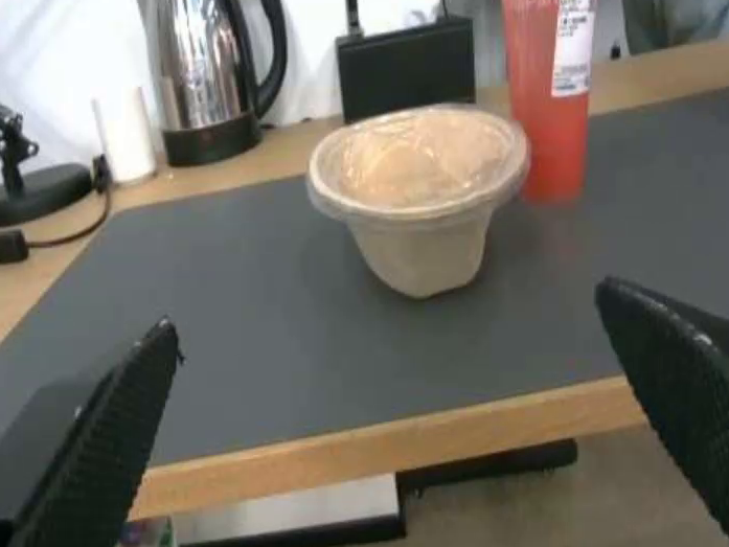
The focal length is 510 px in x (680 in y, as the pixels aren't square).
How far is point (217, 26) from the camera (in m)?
0.72
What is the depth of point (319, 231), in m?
0.48
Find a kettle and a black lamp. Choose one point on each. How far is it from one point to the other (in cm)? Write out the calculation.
Kettle: at (213, 101), depth ~ 74.0 cm
Black lamp: at (25, 198), depth ~ 68.5 cm
Gap in the image plane ~ 26.3 cm
Depth gap = 74.0 - 68.5 = 5.5 cm
Distance = sqrt(gap in the image plane**2 + depth gap**2) = sqrt(26.3**2 + 5.5**2) = 26.9 cm
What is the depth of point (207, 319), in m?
0.38
